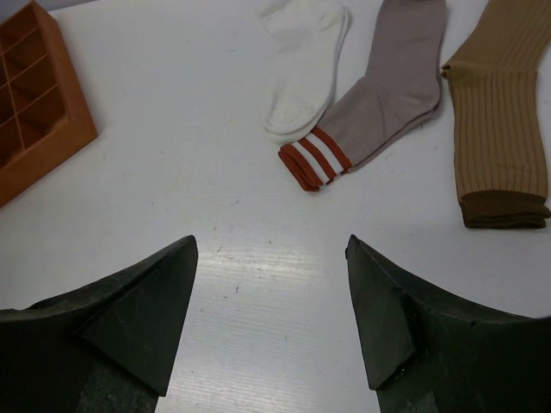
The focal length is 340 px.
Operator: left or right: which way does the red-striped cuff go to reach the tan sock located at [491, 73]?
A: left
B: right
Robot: B
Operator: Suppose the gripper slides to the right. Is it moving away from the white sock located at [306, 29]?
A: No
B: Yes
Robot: A
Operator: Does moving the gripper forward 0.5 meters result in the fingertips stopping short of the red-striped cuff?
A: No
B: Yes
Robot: A
